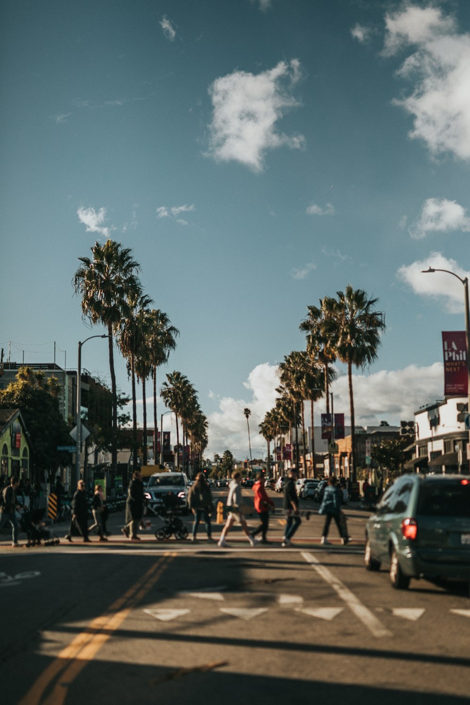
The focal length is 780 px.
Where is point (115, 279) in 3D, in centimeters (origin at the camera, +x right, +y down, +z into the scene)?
(-709, -433, 4609)

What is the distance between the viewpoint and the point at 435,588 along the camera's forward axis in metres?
12.0

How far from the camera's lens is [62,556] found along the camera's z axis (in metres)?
17.4

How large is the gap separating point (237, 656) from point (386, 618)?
2548mm

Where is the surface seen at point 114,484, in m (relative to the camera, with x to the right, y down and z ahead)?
(-7.59, 8.32, 48.91)

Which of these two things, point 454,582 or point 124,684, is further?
point 454,582

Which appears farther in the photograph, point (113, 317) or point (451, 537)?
point (113, 317)

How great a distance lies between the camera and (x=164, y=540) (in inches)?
822

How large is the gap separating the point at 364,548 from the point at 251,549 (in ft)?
9.00

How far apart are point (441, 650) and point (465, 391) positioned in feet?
86.2

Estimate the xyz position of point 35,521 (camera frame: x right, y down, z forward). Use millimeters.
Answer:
(-5342, 4537, 20812)

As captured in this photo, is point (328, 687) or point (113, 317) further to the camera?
point (113, 317)

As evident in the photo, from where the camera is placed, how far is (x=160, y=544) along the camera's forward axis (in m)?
19.8

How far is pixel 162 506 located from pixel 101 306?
77.1 ft

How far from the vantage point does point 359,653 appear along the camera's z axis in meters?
7.33

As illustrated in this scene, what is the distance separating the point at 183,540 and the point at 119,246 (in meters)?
28.3

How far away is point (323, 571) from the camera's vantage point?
45.5 ft

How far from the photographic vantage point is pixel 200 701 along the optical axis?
19.2ft

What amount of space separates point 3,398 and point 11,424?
26.0 ft

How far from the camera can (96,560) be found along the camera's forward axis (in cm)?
1602

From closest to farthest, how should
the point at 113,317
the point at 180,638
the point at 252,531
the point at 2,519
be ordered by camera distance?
the point at 180,638, the point at 2,519, the point at 252,531, the point at 113,317

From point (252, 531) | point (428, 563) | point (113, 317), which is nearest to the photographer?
point (428, 563)

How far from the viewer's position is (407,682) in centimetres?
629
